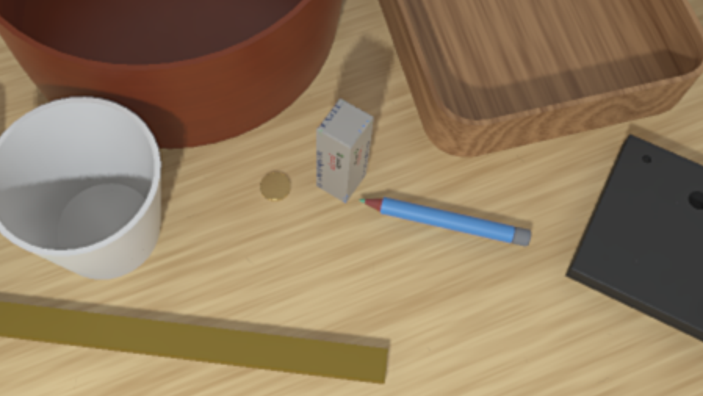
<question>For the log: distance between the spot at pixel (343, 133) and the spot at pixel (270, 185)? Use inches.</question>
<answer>3.2 inches</answer>
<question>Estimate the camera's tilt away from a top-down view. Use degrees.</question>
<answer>25 degrees</answer>
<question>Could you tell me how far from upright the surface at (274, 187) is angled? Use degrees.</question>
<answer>90 degrees</answer>
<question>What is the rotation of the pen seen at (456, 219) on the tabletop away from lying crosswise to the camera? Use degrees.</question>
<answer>13 degrees</answer>
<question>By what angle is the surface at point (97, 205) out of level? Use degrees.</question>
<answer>0 degrees</answer>
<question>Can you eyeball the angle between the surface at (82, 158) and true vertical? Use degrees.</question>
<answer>11 degrees</answer>
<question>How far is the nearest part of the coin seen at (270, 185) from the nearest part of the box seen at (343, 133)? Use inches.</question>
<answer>0.6 inches</answer>
